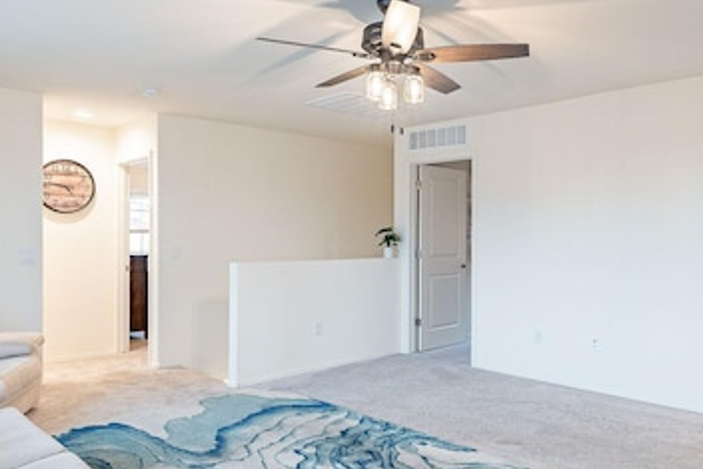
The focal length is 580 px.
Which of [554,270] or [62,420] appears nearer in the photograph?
[62,420]

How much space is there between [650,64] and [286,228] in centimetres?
416

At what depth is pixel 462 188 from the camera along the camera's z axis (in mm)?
6916

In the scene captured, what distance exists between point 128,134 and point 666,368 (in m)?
5.50

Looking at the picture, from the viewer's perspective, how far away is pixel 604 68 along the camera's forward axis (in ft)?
12.8

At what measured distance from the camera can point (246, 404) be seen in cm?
441

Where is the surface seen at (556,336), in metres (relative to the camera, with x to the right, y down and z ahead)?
(1.77, 0.87, 4.88)

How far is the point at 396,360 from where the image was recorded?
591 cm

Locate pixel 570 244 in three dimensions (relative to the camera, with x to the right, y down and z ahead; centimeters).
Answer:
(186, 9, 481)

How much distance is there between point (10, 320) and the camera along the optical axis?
4.95 metres

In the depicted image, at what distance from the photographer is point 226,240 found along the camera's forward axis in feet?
20.4

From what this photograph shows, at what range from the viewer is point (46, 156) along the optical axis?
20.2 feet

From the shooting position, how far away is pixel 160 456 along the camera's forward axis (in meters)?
3.39

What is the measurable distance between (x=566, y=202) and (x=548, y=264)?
559mm

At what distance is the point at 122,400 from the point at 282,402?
121 centimetres

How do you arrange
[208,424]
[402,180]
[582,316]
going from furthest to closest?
[402,180] → [582,316] → [208,424]

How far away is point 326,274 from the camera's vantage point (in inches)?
225

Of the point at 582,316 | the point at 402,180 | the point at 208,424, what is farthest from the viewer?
the point at 402,180

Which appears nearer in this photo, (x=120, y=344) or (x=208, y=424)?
(x=208, y=424)

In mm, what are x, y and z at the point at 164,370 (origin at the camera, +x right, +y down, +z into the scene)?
(-1716, 1267, 5627)

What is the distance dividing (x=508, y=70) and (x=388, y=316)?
10.2 ft

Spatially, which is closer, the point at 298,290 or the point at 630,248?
the point at 630,248

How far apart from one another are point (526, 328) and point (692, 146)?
2029 mm
